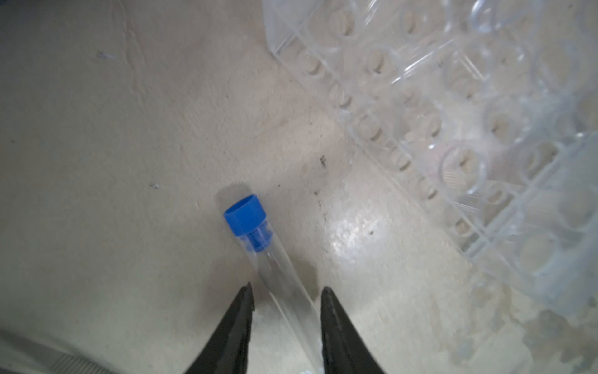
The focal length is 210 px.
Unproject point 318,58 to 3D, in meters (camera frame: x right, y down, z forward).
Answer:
(0.014, -0.048, 0.089)

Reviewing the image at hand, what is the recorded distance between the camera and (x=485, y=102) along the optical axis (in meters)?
0.093

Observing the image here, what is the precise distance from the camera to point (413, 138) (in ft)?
0.311

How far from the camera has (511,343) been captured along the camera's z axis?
111 millimetres

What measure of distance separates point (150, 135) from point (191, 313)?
8.1cm

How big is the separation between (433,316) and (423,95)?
0.102 metres

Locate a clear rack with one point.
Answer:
(453, 129)

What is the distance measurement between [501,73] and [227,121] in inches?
4.79

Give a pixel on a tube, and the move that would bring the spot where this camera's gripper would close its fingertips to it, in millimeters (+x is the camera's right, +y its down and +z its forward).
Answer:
[258,246], offset (-12, -22, 3)

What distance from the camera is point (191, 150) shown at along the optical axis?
0.093 meters

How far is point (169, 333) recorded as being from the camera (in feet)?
0.339

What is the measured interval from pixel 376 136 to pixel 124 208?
11.8 centimetres

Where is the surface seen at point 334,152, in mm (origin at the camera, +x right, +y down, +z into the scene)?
(21, -12, 95)

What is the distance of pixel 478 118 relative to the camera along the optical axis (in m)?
0.094

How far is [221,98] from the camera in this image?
0.296ft

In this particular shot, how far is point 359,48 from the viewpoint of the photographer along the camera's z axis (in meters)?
0.089

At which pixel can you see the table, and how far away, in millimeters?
(97, 162), 92 millimeters
